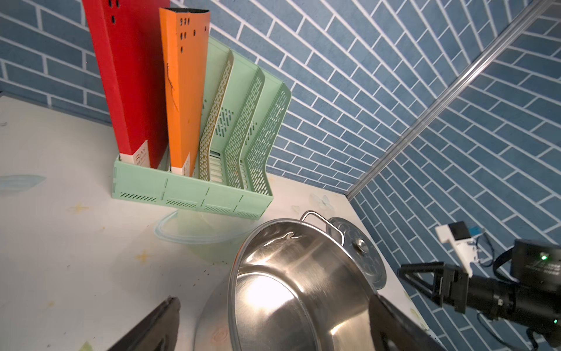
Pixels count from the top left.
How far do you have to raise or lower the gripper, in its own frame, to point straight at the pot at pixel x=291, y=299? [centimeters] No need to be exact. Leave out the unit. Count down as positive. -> 31
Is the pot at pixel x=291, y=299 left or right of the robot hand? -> right
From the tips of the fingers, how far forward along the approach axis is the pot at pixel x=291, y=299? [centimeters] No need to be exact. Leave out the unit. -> 22
